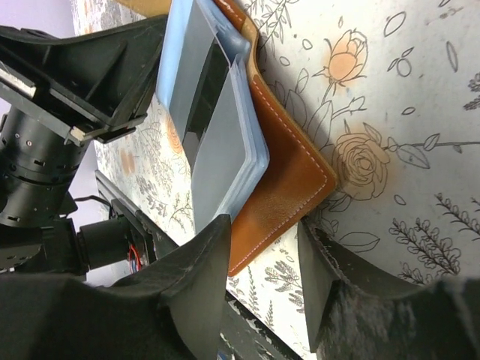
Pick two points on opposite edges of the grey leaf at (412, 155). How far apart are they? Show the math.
Real size ≈ 1.0 cm
Edges: (397, 149), (428, 162)
Size in the image = √((428 − 397)² + (162 − 149)²) = 34 px
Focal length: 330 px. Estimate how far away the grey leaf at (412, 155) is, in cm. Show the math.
Distance from the camera = focal length × real size ÷ size in the image = 330 × 1.0 ÷ 34 = 9.7 cm
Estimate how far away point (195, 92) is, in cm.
18.6
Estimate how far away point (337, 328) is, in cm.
6.8
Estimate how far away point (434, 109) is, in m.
0.10
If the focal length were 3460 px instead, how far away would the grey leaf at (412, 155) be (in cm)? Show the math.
Distance from the camera = focal length × real size ÷ size in the image = 3460 × 1.0 ÷ 34 = 101.8 cm
